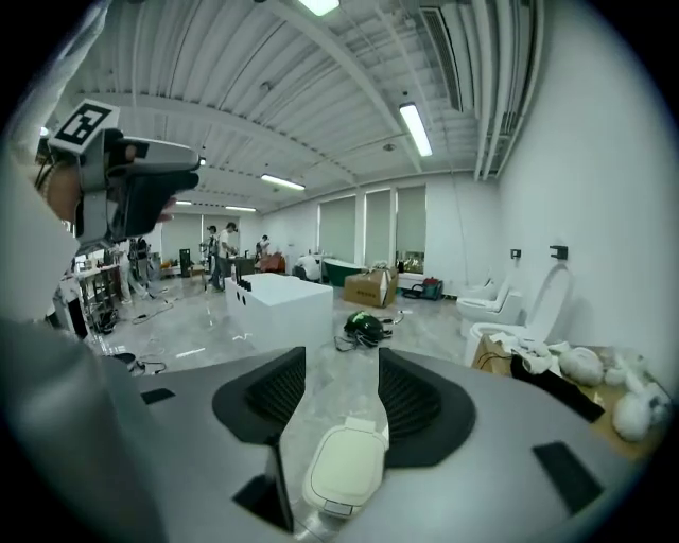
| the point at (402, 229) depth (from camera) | 365.4 centimeters |
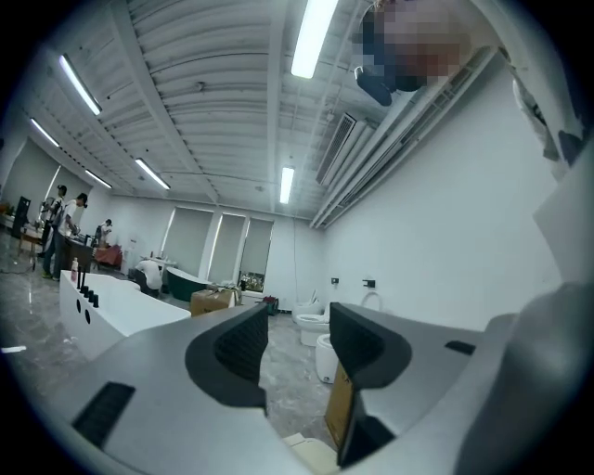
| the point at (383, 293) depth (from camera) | 149.0 centimeters |
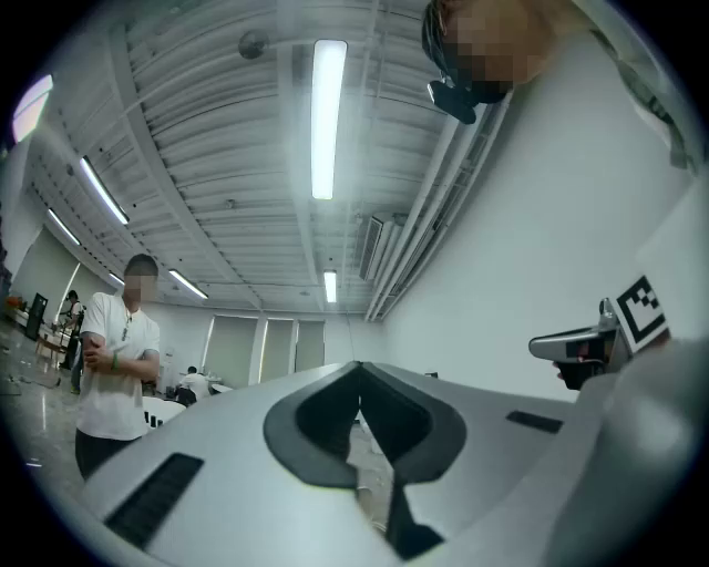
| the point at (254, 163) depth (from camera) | 129.7 centimeters |
